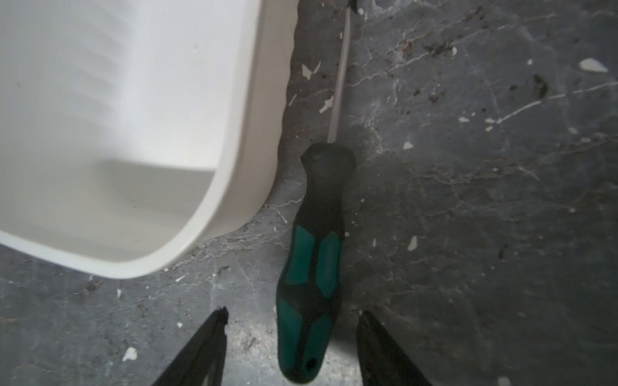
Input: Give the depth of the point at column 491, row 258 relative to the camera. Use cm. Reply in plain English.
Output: The camera sees the point at column 491, row 258 at a depth of 10.8 centimetres.
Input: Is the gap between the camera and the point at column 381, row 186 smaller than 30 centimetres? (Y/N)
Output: Y
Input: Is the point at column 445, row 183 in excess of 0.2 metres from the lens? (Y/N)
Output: N
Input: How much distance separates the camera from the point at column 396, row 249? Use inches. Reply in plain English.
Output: In this image, the depth of the point at column 396, row 249 is roughly 4.6 inches.
